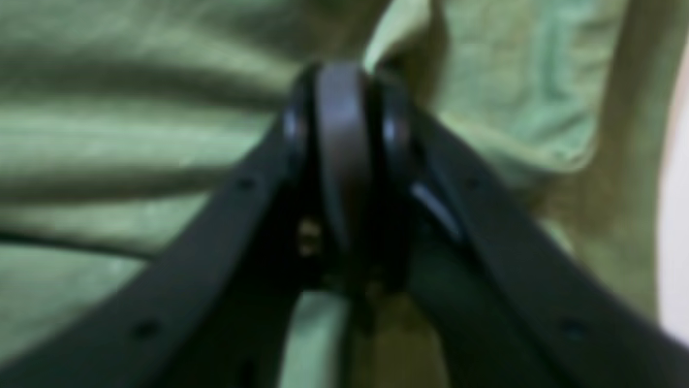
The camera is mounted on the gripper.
camera range to point [207, 264]: 7.0 centimetres.
point [314, 35] camera distance: 11.8 centimetres.
point [219, 237] camera distance: 7.5 centimetres.
point [428, 201] depth: 8.6 centimetres.
point [353, 27] camera depth: 11.9 centimetres.
point [71, 182] range from camera: 11.4 centimetres.
point [642, 142] distance to camera: 11.2 centimetres.
